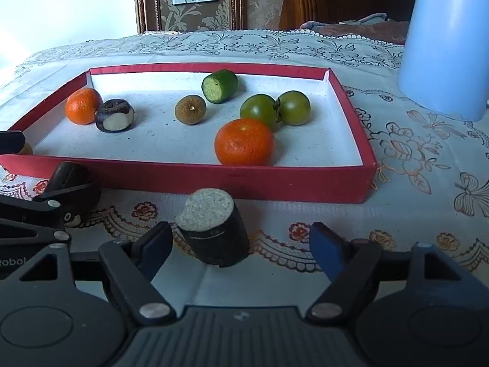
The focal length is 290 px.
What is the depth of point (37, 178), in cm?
21.5
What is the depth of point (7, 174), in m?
0.219
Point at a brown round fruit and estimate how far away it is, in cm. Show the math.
Pixel: (191, 107)
Edges: (175, 115), (206, 105)
Apparent size = sqrt((206 - 175)^2 + (115 - 105)^2) = 33 px
Real size: about 3.0 cm
Depth = focal length * real size / apparent size = 290 * 3.0 / 33 = 26.4 cm
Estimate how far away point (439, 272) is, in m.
0.067
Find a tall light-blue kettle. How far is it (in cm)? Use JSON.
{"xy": [451, 61], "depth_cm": 28.7}
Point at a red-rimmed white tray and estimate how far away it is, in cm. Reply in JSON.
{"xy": [322, 153], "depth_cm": 24.1}
